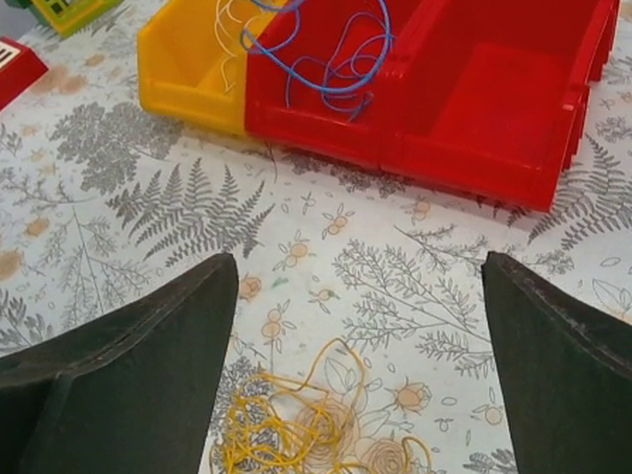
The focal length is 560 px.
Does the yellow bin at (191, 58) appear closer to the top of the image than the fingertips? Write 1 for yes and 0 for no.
1.
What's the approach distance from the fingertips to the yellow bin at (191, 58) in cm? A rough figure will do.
35 centimeters.
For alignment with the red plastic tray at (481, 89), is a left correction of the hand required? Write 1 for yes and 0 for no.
0
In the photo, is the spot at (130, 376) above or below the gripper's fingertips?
In the photo, the spot at (130, 376) is below the gripper's fingertips.
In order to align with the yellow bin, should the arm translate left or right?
Left, judging by the image.
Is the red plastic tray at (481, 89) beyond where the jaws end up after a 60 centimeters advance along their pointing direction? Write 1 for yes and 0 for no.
0
